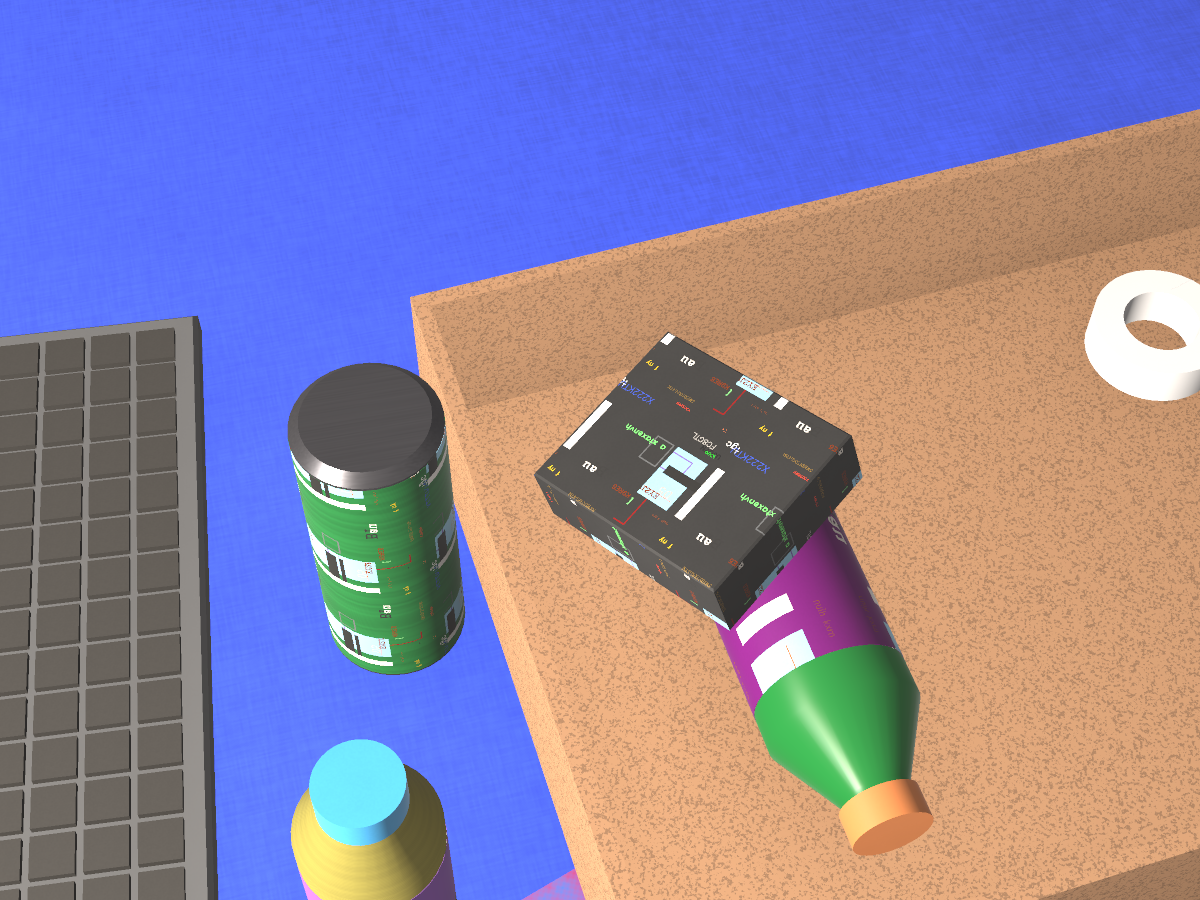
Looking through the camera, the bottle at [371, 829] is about 574 mm away.
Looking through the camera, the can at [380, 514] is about 631 mm away.
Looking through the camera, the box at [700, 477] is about 672 mm away.
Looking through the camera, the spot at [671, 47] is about 931 mm away.
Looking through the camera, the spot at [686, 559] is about 654 mm away.
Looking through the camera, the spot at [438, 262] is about 848 mm away.
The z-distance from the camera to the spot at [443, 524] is 662 mm.
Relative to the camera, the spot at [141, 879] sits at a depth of 658 mm.
